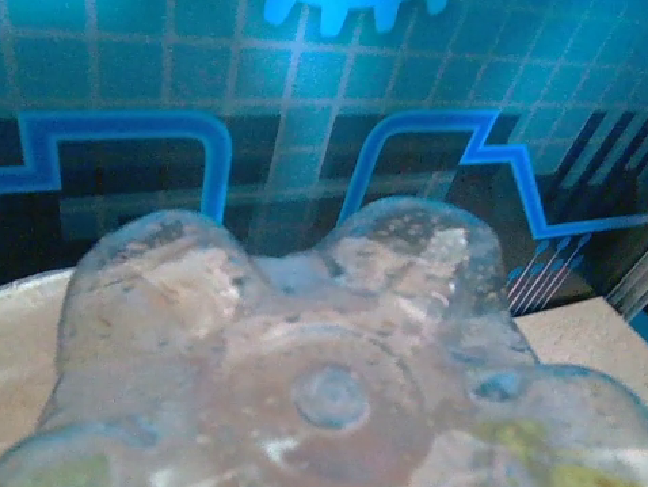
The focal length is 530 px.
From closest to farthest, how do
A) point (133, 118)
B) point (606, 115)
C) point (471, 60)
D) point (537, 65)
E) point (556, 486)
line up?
point (556, 486), point (133, 118), point (471, 60), point (537, 65), point (606, 115)

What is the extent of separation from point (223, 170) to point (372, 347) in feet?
0.95

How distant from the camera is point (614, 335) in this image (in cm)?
72.3

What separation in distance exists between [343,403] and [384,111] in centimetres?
33.0

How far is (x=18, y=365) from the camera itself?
193 mm

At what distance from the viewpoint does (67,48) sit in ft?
0.84

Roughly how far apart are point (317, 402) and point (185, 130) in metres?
0.28

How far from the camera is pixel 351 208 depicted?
1.400 feet

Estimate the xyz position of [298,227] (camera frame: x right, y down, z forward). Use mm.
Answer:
(-20, -12, 413)

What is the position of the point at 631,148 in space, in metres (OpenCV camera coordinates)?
(0.311, -0.096, 0.547)

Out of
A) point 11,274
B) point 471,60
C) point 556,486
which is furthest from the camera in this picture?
point 471,60

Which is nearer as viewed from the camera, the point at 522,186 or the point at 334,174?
the point at 334,174

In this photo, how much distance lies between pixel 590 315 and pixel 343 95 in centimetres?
56.9

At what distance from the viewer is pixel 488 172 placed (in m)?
0.47

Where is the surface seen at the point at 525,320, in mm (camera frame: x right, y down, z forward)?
(266, 102, 700)

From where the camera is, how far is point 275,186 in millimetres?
375

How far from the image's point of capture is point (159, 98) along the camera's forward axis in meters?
0.29

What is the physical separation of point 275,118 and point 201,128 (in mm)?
48

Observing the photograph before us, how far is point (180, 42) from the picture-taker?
280mm

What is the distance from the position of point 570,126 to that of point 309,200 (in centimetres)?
25.2

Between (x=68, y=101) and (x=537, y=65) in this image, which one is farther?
(x=537, y=65)

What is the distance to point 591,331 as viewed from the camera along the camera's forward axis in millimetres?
718

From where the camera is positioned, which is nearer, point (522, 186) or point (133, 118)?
point (133, 118)
